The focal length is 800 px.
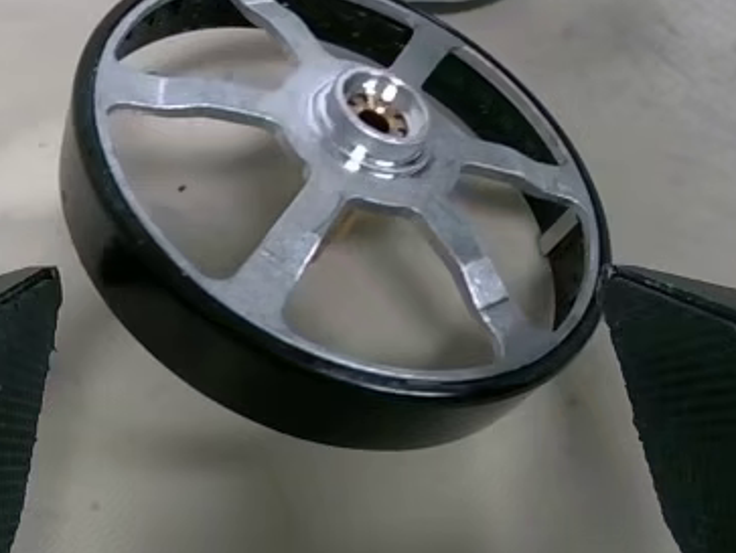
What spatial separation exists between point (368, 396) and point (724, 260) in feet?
0.27

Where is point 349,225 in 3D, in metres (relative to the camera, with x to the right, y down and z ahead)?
(-0.003, -0.009, 0.136)

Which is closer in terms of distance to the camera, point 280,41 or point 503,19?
point 280,41

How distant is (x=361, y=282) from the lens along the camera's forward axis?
0.13 metres

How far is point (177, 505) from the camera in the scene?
0.10 m

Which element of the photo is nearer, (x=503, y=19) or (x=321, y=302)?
(x=321, y=302)

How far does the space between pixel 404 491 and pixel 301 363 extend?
0.03 meters

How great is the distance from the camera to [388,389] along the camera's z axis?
9.1 cm

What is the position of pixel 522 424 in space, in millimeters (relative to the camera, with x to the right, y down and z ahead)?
(21, 21, 117)

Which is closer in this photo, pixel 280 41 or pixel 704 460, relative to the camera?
pixel 704 460

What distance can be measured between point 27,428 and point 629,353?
7.1cm

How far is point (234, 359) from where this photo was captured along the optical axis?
0.09 m

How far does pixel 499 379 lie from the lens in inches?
3.84

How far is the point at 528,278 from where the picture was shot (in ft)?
0.44

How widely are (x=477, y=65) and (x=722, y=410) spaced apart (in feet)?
0.24

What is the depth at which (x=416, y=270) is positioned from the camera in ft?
0.43

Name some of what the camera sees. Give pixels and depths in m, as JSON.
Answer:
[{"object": "spoked rotor", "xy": [329, 195], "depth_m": 0.103}]

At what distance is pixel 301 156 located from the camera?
0.11 metres
